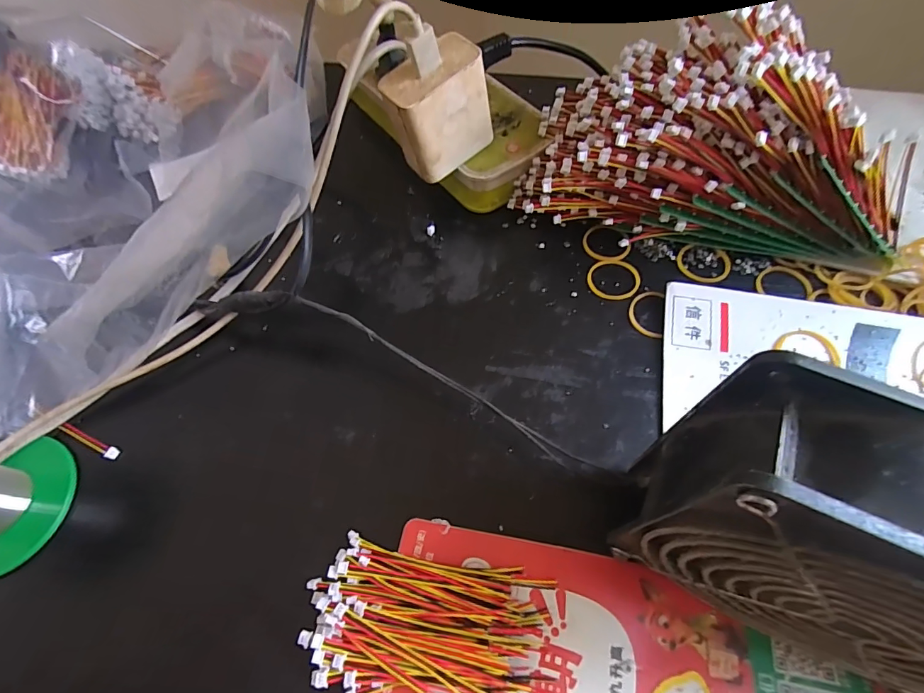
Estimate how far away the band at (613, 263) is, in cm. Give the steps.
Endpoints: (586, 280), (641, 280)
Physical span ≈ 3.3 cm
Span in the image = 641 - 586 = 55 px
Focal length ≈ 430 px
Distance from the camera = focal length · physical span / span in the image = 430 · 3.3 / 55 = 25.8 cm
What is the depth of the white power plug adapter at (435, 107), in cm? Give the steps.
Endpoints: (396, 136), (485, 73)
Physical span ≈ 6.3 cm
Span in the image = √((485 - 396)² + (136 - 73)²) = 109 px
Distance from the camera = focal length · physical span / span in the image = 430 · 6.3 / 109 = 24.9 cm
